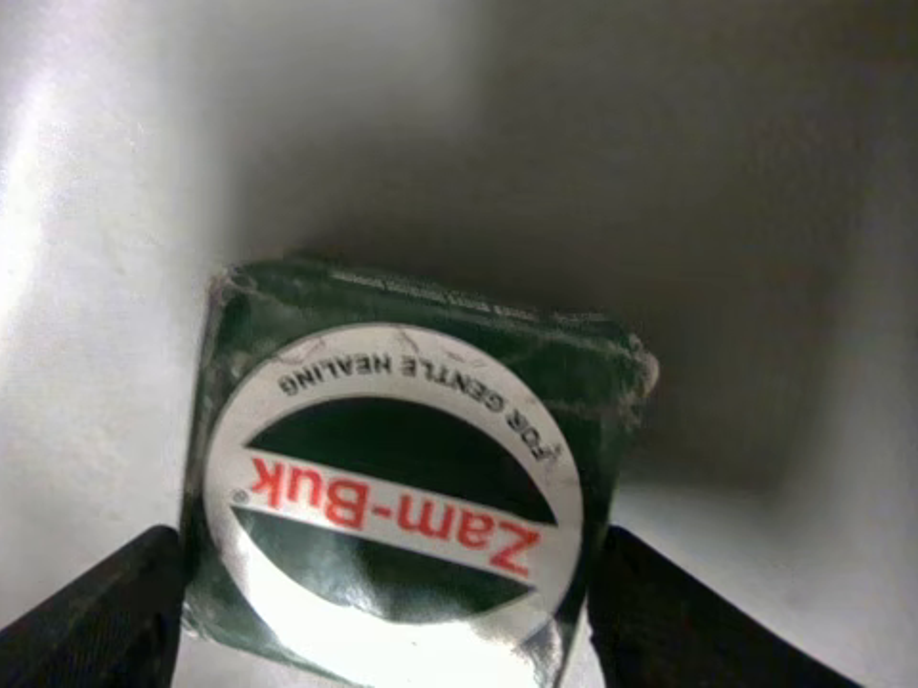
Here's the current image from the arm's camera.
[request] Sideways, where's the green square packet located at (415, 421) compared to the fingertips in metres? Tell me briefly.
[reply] 0.006 meters right or so.
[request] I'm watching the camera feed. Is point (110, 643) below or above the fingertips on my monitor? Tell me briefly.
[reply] Point (110, 643) appears below the fingertips in the image.
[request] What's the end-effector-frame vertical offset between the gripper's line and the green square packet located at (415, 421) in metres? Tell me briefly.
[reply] About 0.026 meters up.
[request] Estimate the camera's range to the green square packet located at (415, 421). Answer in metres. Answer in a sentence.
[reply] The camera is 0.084 meters from the green square packet located at (415, 421).
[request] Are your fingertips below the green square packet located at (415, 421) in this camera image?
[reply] Yes.
